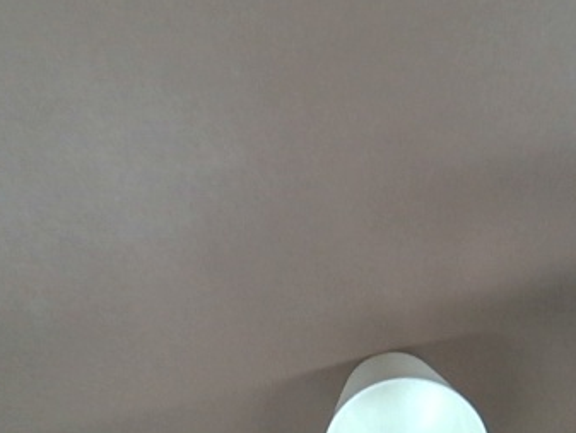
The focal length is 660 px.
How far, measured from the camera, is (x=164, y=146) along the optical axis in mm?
378

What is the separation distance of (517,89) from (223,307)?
0.204m

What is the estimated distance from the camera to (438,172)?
0.365 m

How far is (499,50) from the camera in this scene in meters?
0.358

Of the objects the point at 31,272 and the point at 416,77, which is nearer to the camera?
the point at 416,77

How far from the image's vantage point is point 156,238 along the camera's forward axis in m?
0.382

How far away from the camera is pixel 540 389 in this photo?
368 mm

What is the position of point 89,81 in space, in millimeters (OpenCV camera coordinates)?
(-108, -74, 379)

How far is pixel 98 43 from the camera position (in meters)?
0.377

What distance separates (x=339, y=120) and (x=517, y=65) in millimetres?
101

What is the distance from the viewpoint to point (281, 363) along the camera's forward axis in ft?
1.248

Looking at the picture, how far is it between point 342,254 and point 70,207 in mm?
155

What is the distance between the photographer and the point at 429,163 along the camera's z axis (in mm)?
366

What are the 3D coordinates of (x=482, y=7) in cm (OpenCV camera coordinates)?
(10.5, -11.2, 35.8)

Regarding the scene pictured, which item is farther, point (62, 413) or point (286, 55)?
point (62, 413)

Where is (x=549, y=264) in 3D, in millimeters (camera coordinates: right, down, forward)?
(148, 27, 363)

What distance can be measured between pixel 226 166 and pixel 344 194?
6.7 cm

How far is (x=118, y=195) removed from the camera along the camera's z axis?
38.2 centimetres

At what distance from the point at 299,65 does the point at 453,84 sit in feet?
0.277

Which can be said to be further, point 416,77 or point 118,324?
point 118,324

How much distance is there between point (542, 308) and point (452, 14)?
0.171 m
